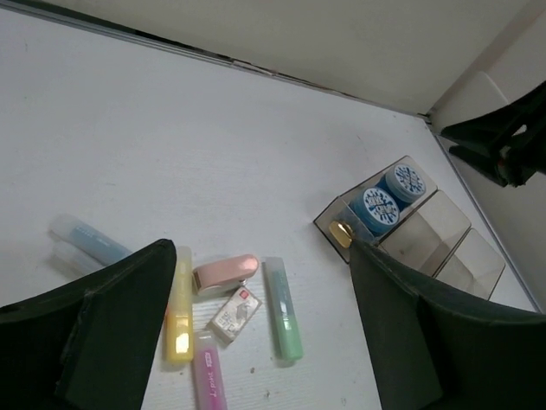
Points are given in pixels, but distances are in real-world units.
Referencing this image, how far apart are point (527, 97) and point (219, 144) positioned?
1.252ft

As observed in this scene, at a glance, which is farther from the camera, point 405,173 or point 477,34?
point 477,34

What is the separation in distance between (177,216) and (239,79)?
0.322 meters

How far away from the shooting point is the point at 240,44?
0.629 metres

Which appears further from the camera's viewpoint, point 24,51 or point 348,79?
point 348,79

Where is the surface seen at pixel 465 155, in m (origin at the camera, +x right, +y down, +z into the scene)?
(0.265, -0.068, 0.461)

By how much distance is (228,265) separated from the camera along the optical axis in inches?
13.75

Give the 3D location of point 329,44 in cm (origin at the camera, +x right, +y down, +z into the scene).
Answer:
(11.1, -31.7, 66.8)

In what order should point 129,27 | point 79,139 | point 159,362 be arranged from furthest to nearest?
point 129,27 > point 79,139 > point 159,362

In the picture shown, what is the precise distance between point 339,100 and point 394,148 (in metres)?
0.152

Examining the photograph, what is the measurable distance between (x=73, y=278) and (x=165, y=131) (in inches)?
8.96

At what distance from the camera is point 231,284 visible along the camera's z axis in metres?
0.356

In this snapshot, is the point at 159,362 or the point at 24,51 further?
the point at 24,51

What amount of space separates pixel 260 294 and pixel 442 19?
0.658m

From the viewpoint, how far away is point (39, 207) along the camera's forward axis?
13.13 inches

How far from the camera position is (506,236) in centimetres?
72.2

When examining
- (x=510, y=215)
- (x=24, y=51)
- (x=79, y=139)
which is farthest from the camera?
(x=510, y=215)

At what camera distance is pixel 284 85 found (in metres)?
0.660

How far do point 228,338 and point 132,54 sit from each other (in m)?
0.446

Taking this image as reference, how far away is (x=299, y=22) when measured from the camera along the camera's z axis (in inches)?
24.28

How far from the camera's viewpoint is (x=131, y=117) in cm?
44.9

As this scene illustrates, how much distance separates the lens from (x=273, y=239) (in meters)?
0.438

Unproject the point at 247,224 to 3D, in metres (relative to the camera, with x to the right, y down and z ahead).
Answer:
(-0.033, 0.025, 0.432)
